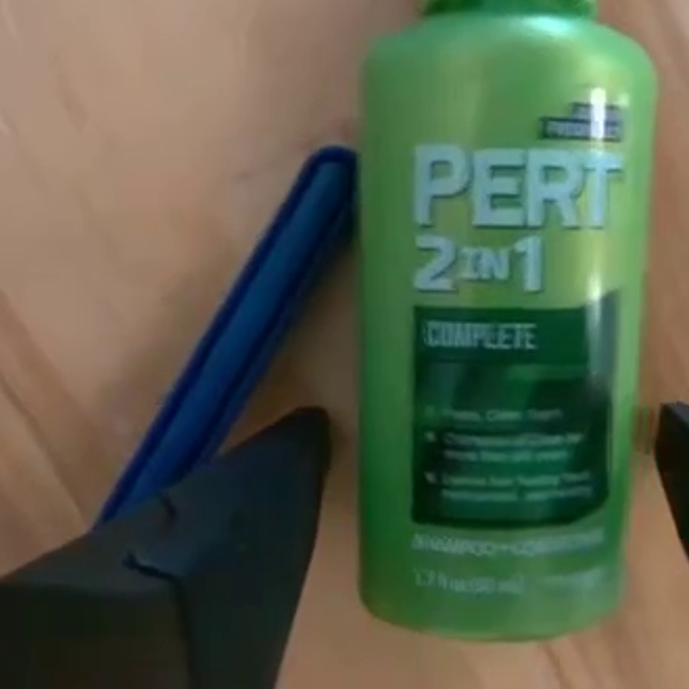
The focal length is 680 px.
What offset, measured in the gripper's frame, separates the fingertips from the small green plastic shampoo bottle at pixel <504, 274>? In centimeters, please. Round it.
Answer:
0 cm left; 3 cm up; 2 cm back
